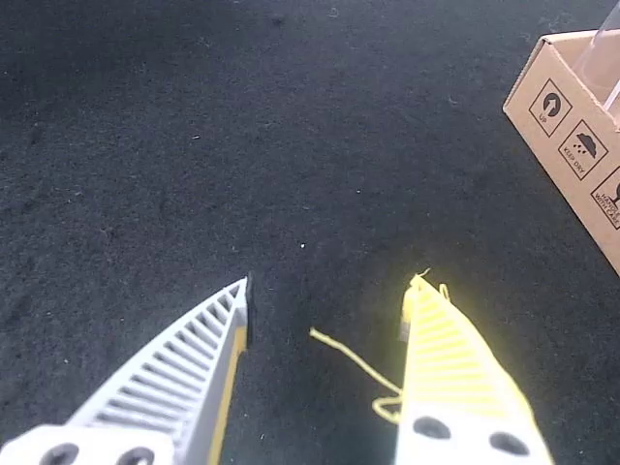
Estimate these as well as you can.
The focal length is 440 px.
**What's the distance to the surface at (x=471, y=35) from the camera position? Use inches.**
I'd say 14.1 in.

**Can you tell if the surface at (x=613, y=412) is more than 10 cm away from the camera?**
Yes.

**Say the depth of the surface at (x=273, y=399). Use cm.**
Close to 18.4 cm.

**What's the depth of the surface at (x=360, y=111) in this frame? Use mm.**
I'd say 295 mm.

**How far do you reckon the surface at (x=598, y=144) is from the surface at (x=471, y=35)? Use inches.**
About 6.8 in apart.

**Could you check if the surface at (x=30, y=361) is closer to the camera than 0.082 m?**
No.

